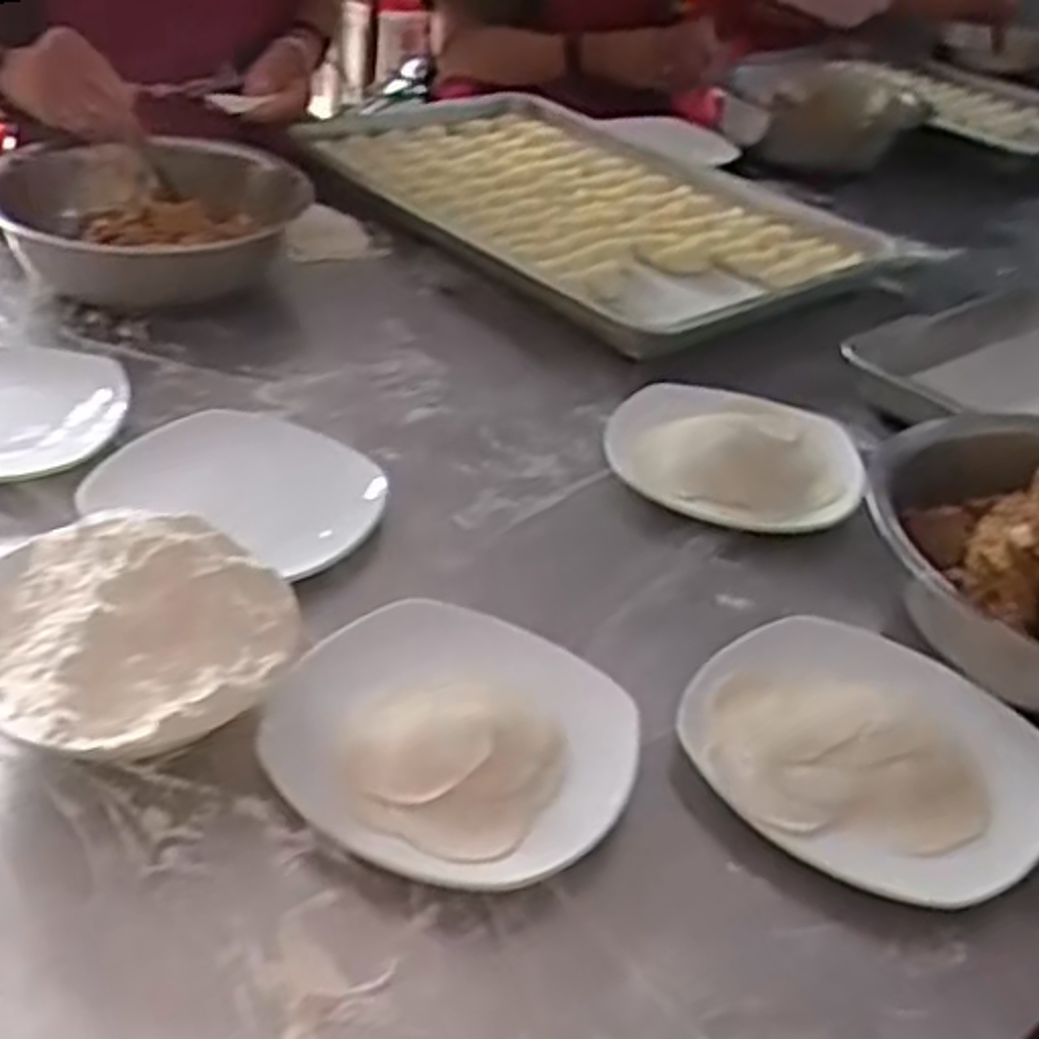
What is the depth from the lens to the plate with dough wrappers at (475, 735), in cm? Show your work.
Opposite edges: (254, 744), (639, 744)
Real size across the view: about 19.9 cm
Apparent size = 639 - 254 = 385 px
Focal length: about 1140 px
Depth = focal length * real size / apparent size = 1140 * 19.9 / 385 = 58.9 cm
